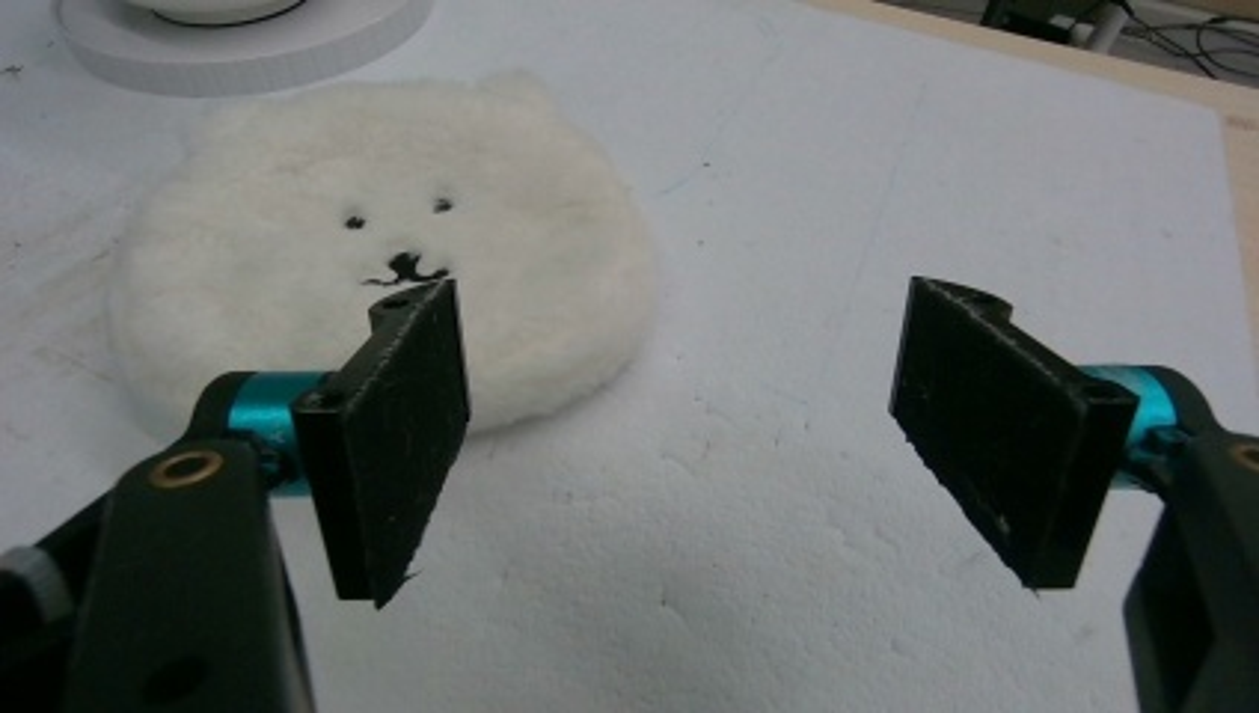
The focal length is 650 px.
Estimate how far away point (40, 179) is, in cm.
23.7
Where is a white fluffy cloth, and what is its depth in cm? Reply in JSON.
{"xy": [342, 176], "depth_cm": 19.6}
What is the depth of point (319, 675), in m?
0.137
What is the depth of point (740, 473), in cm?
17.0
